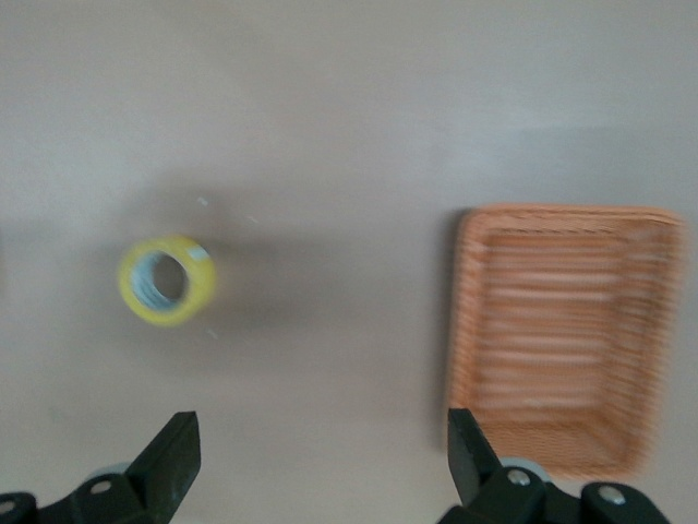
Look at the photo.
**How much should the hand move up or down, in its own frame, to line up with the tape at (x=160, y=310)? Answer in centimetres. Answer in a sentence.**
The TCP, moving up or down in the gripper's frame to center on the tape at (x=160, y=310), needs to go 4.3 cm down.

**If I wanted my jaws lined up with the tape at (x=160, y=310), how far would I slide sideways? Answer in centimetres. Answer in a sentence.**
The off-center distance of the tape at (x=160, y=310) from the gripper centerline is 22.8 cm to the left.

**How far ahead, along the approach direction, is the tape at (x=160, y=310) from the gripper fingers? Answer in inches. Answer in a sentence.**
The forward offset of the tape at (x=160, y=310) from the gripper's fingertips along the approach axis is 14.6 in.

